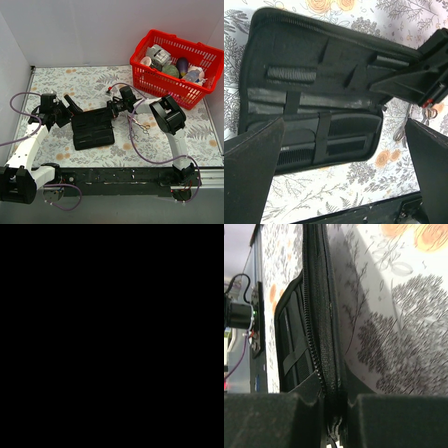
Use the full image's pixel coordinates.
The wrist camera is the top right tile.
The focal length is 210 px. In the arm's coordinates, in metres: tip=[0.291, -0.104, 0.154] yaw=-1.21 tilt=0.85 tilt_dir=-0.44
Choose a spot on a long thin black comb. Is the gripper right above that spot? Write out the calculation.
Long thin black comb: pixel (348, 126)
Where the gripper would land: (279, 86)
Gap right in the image: about 0.100 m
Gap up in the image: about -0.080 m
Image right, in the arm's axes = (cos(yaw), sin(yaw)) = (cos(-1.21), sin(-1.21)) = (0.353, -0.936)
Image up, in the arm's axes = (-sin(yaw), cos(yaw)) = (0.936, 0.353)
Move = gap right * image right + gap up * image up = 0.100 * (0.353, -0.936) + (-0.080) * (0.936, 0.353) = (-0.040, -0.122) m
New position = tip + move = (0.291, -0.104) + (-0.040, -0.122) = (0.251, -0.226) m
Length of the move = sqrt((-0.040)^2 + (-0.122)^2) = 0.128 m
Lined up (within 0.02 m)? 0.128 >= 0.02, so no
